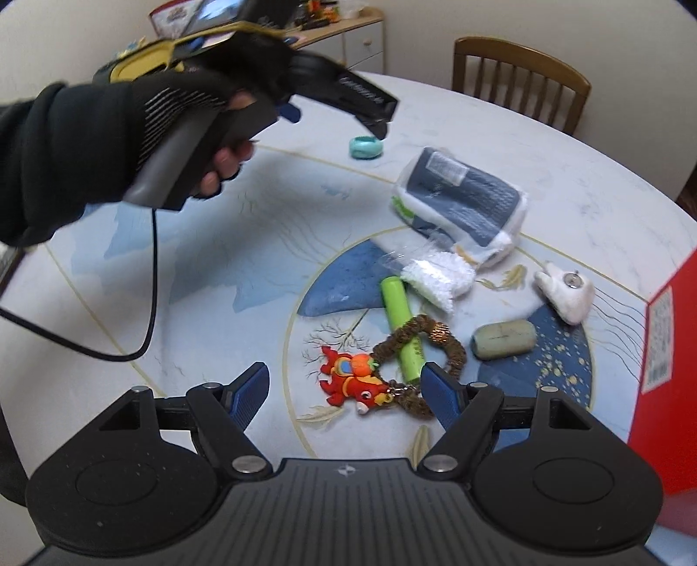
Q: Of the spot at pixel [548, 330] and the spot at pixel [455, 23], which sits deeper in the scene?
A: spot at pixel [455, 23]
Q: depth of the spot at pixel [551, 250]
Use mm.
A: 271
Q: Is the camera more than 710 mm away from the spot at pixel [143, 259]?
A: no
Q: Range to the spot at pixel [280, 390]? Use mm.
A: 215
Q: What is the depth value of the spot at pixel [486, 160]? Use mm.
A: 352
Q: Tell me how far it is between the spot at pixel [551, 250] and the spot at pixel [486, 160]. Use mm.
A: 149
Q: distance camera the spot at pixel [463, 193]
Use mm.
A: 248
